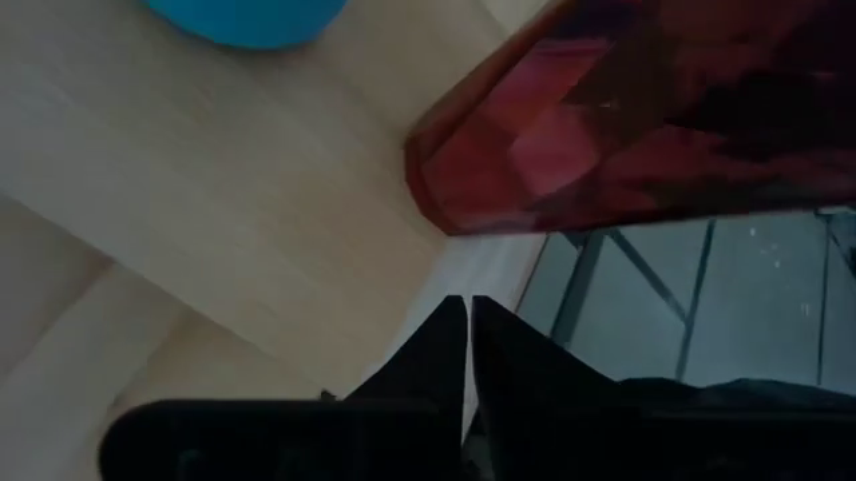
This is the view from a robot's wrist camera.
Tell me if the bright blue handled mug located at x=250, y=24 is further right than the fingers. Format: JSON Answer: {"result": false}
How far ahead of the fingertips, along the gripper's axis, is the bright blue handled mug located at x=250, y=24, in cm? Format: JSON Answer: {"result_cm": 4.8}
